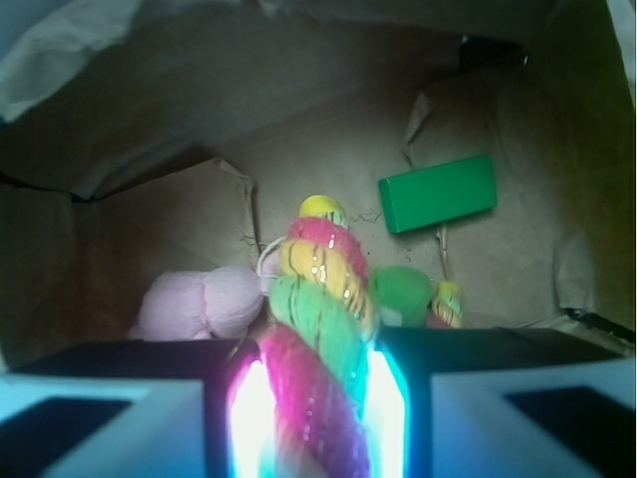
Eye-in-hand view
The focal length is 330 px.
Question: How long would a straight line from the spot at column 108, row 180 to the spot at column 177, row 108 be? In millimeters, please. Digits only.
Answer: 63

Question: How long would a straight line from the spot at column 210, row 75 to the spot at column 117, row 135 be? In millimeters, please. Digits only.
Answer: 58

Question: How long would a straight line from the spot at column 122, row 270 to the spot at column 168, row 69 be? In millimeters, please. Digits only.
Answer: 123

